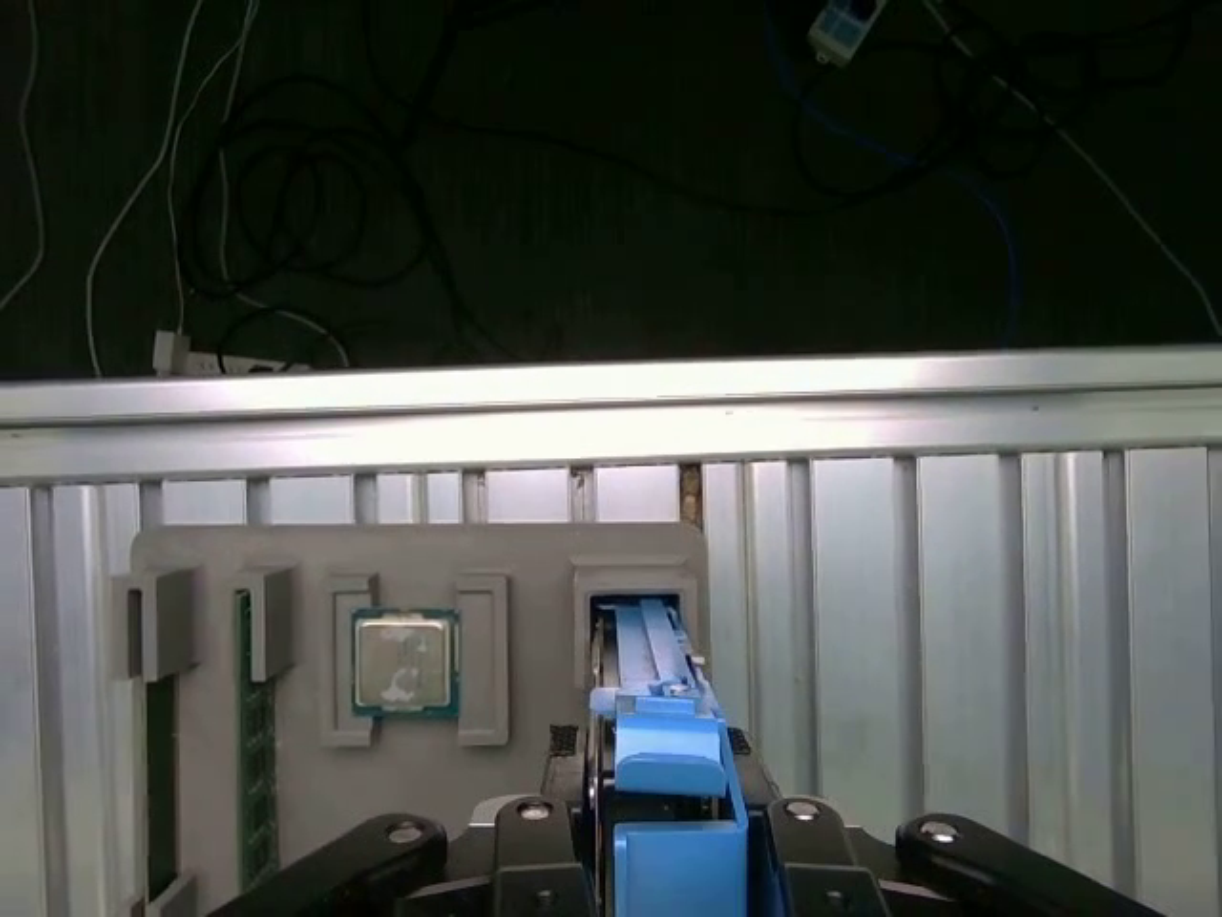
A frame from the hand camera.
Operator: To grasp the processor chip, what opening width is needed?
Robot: 3.4 centimetres
